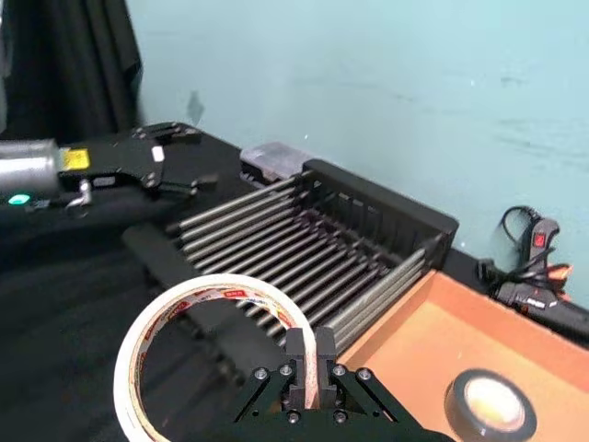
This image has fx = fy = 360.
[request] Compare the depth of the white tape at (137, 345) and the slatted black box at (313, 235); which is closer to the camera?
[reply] the white tape
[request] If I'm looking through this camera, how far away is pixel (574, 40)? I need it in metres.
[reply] 0.326 metres
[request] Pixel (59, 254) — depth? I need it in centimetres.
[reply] 44.4 centimetres
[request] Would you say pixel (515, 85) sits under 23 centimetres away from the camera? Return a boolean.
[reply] false
